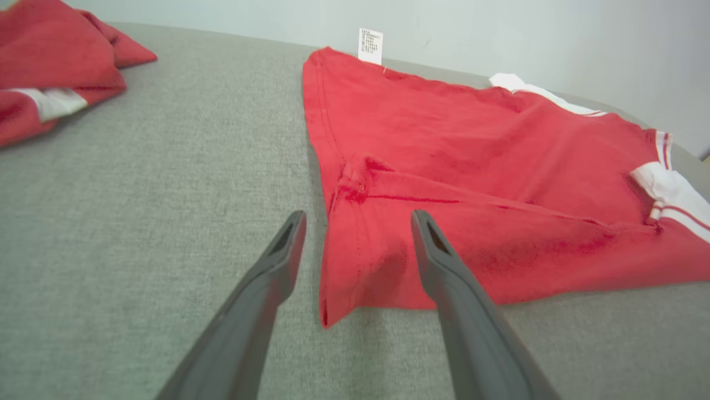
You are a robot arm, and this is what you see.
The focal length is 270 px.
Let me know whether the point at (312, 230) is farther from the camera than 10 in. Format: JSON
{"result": false}
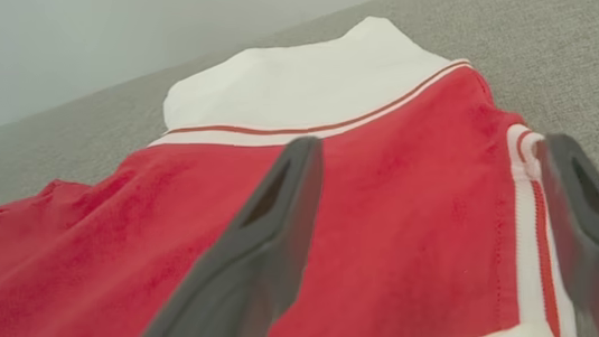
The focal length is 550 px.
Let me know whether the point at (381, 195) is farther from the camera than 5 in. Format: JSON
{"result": true}
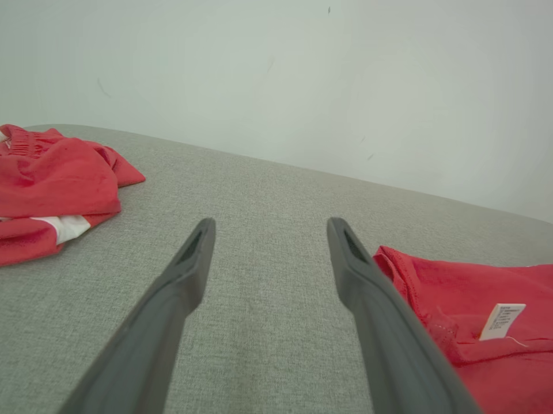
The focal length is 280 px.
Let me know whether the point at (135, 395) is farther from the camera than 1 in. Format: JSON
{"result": true}
